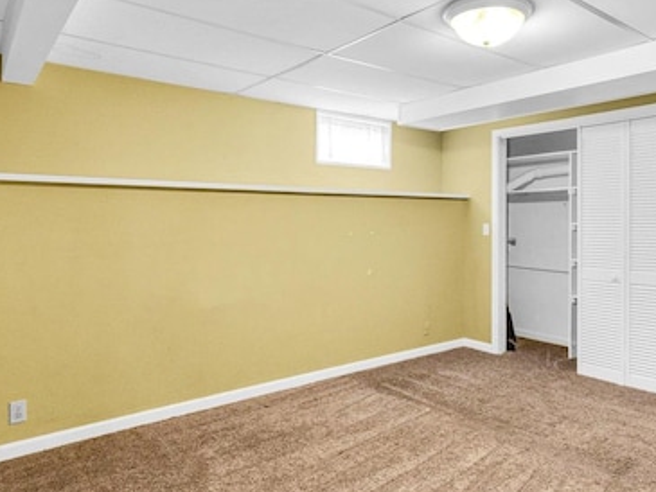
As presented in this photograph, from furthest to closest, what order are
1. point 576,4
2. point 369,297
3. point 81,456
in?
point 369,297, point 81,456, point 576,4

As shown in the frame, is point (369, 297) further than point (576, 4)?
Yes

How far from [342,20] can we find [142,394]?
270cm

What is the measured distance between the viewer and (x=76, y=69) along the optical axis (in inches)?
144

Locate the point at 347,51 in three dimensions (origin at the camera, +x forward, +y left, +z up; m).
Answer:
(3.27, -0.14, 1.26)

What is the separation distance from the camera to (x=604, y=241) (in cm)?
418

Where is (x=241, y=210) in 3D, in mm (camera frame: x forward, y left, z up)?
(4010, 635, 276)

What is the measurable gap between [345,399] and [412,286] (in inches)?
59.5

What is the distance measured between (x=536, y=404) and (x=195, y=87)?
3.54 meters

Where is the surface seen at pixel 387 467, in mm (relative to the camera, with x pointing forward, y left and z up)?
(2942, -343, -1223)

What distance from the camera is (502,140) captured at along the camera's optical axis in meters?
5.07

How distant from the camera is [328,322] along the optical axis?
4.54 meters

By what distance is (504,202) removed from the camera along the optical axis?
513 centimetres

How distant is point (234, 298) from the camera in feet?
13.2

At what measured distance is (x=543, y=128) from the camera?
15.1ft

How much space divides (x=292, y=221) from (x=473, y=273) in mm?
2210

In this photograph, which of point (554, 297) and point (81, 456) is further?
point (554, 297)

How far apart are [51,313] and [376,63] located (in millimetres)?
2598

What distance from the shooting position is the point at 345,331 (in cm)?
466

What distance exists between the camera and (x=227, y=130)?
14.1 feet

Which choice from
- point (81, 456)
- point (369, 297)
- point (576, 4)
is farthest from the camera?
point (369, 297)

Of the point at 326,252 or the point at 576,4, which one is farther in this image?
the point at 326,252

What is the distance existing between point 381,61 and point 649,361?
3112 mm
